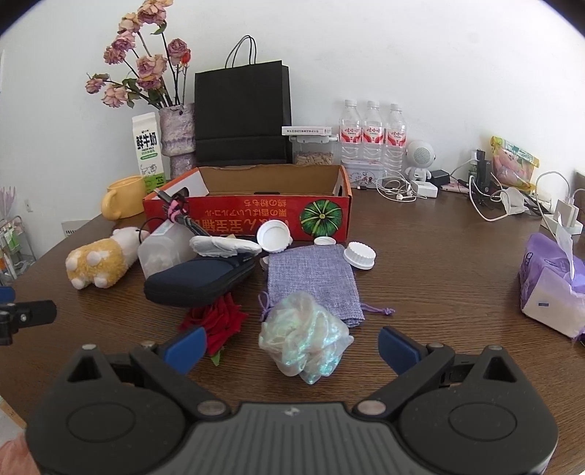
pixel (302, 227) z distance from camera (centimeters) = 38.7
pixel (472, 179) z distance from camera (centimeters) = 65.2
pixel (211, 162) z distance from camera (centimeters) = 69.6
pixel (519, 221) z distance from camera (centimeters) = 49.8
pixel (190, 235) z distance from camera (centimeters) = 32.4
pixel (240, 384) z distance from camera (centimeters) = 19.8
